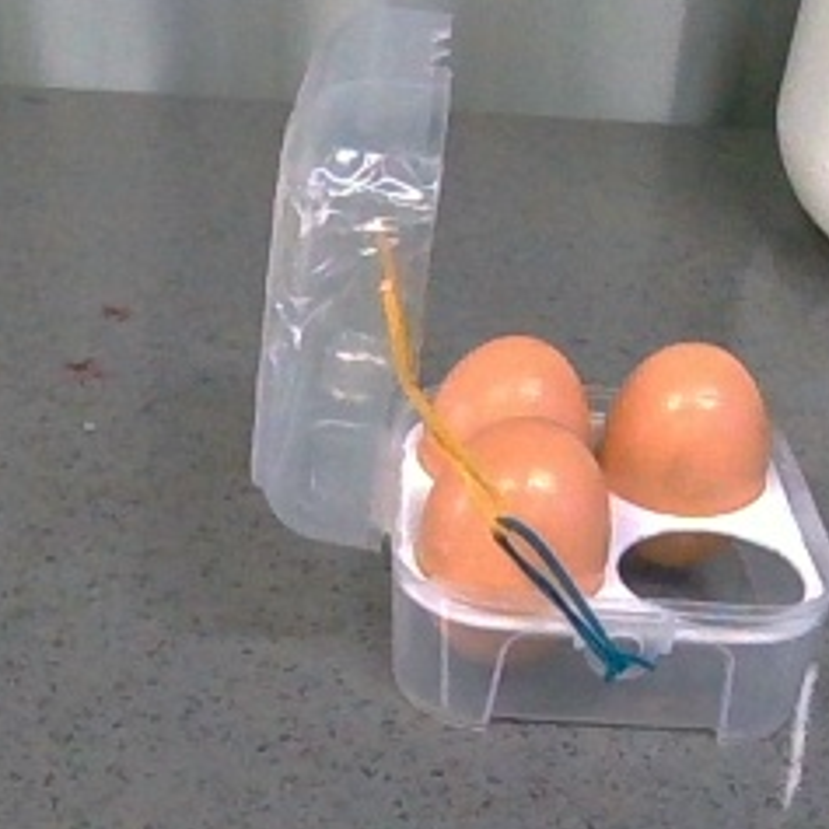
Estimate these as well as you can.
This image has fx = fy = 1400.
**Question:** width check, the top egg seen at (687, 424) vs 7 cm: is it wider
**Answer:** no

